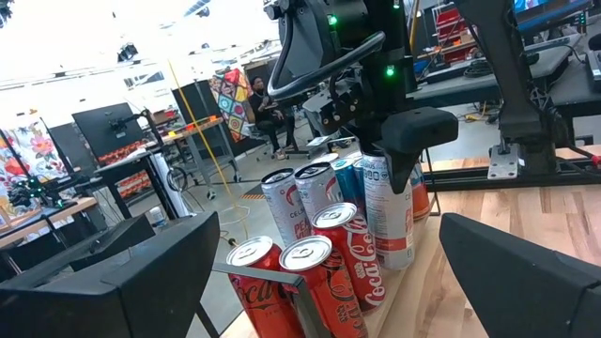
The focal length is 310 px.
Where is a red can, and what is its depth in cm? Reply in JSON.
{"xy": [339, 223], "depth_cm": 32.7}
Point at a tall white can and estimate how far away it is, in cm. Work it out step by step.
Position in the image: (389, 207)
Endpoints: (367, 212), (412, 210)
Span in pixels = √((412 − 367)² + (212 − 210)²) = 45 px
True span ≈ 5.5 cm
Depth = focal length × true span ÷ span in pixels = 310 × 5.5 ÷ 45 = 37.9 cm
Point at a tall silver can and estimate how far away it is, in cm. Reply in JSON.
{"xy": [278, 187], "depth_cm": 43.7}
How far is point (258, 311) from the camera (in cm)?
31.9
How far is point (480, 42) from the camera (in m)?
0.482
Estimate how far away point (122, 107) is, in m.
3.036
